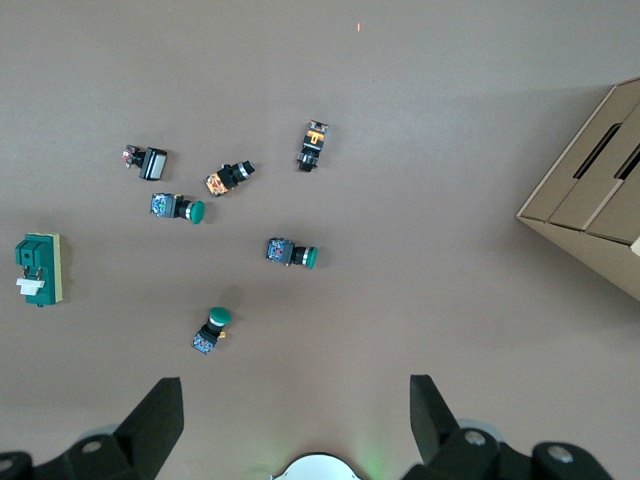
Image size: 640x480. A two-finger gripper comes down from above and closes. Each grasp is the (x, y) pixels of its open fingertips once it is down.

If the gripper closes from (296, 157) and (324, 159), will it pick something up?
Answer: Yes

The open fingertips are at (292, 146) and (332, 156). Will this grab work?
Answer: Yes

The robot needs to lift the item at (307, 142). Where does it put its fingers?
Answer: [[297, 144], [328, 152]]

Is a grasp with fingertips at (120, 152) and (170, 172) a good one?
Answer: Yes

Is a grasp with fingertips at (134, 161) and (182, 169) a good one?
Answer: No

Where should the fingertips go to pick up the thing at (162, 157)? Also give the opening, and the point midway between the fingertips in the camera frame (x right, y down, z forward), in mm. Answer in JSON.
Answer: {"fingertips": [[123, 146], [168, 171]], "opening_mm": 82, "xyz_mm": [-285, -133, 624]}

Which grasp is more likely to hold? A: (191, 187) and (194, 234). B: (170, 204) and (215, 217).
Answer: A

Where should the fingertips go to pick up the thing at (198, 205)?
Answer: [[178, 223], [183, 190]]

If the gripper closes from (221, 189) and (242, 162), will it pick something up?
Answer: No

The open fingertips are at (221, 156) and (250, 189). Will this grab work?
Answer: Yes

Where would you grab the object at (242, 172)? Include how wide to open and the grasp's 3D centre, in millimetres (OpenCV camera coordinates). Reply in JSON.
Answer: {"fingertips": [[221, 161], [242, 190]], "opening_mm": 57, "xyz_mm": [-146, -106, 624]}

